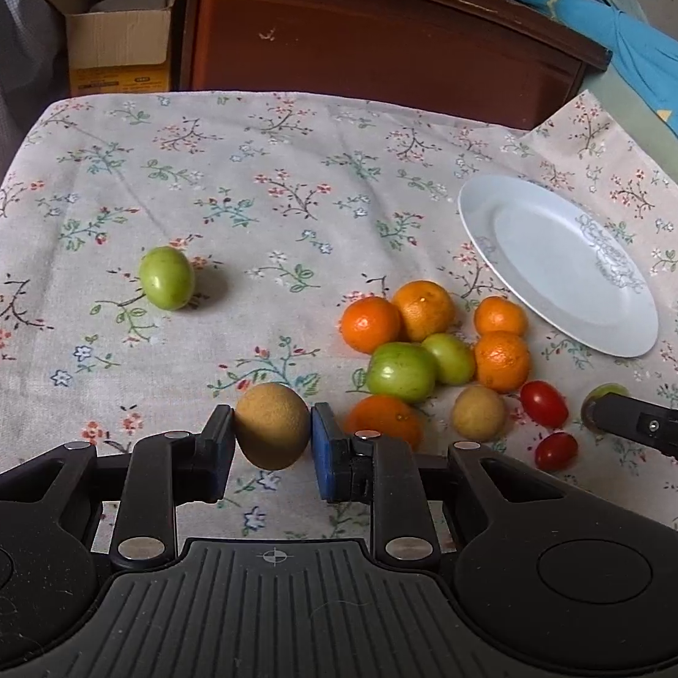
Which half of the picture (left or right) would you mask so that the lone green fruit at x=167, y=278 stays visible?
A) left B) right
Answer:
B) right
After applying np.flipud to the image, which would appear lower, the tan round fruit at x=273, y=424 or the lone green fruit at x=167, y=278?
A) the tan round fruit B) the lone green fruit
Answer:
B) the lone green fruit
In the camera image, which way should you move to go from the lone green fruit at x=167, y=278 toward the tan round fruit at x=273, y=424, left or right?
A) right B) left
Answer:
A) right
